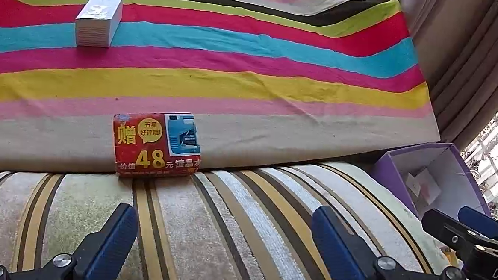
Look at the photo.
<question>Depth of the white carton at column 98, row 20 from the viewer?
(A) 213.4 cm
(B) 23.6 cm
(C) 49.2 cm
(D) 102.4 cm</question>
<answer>B</answer>
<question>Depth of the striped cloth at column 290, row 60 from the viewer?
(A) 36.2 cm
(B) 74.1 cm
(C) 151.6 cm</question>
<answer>A</answer>
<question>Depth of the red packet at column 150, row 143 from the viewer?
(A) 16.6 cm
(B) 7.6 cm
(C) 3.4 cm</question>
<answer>A</answer>
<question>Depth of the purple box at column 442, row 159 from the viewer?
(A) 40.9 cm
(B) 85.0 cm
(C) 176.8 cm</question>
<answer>A</answer>
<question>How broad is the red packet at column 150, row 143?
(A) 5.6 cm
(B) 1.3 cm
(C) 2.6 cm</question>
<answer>A</answer>
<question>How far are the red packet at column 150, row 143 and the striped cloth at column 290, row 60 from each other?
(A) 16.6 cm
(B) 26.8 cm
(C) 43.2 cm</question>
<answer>B</answer>
